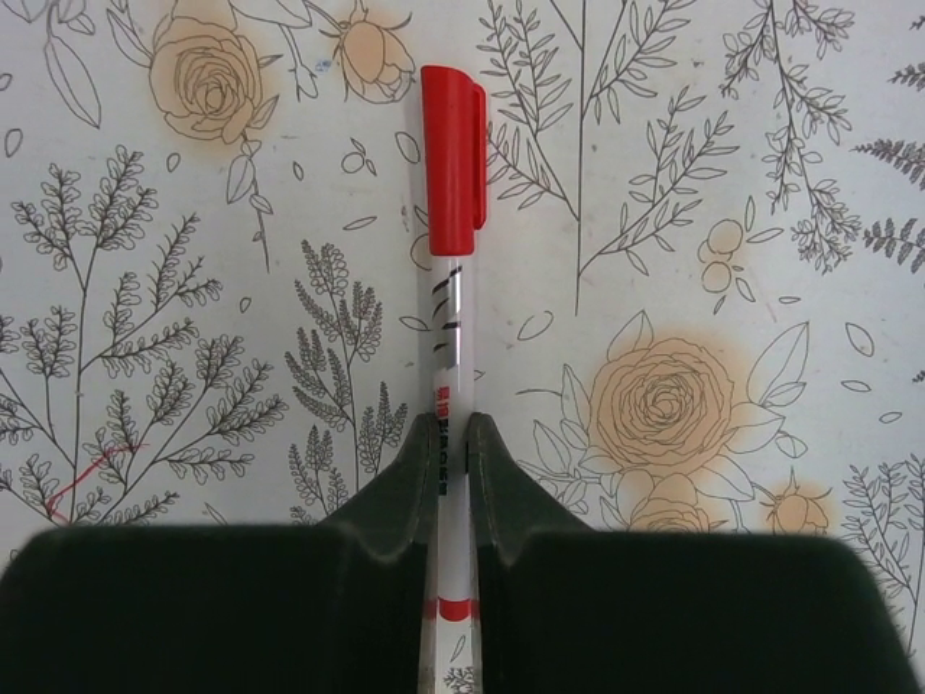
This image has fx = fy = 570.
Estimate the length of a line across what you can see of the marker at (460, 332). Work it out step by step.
Real size ≈ 14.3 cm
Edges: (453, 70), (469, 615)
Size in pixels = √((469 − 453)² + (615 − 70)²) = 545 px
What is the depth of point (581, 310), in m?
0.15
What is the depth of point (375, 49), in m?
0.13
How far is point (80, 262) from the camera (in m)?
0.14
